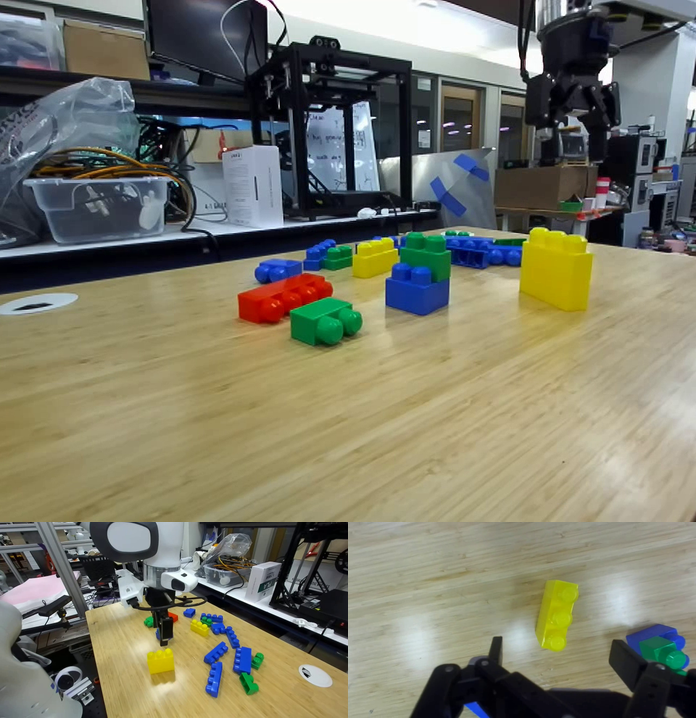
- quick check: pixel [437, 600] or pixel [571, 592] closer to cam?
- pixel [571, 592]
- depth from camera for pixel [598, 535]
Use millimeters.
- 323 mm
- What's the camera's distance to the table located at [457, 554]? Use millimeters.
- 325 mm
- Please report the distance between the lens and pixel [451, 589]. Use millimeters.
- 336 mm
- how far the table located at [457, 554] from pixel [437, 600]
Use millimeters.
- 83 mm
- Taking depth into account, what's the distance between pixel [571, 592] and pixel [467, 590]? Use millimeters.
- 171 mm
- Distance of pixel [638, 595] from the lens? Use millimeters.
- 347 mm
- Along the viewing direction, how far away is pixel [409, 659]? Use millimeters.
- 361 mm
